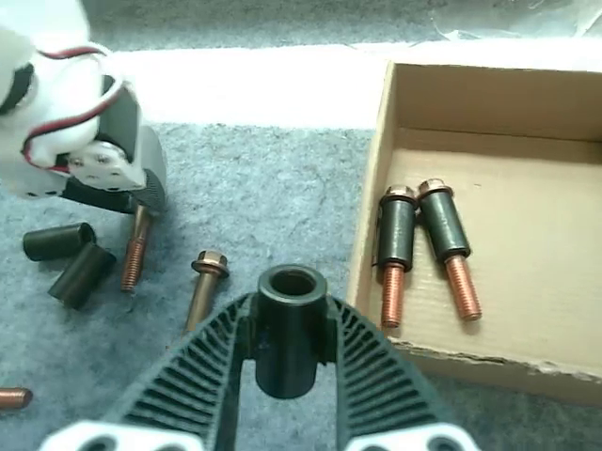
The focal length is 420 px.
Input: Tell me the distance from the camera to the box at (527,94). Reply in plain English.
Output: I'd estimate 23.4 cm.
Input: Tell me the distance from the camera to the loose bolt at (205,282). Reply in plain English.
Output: I'd estimate 22.1 cm.
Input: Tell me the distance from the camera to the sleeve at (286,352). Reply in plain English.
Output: I'd estimate 11.5 cm.
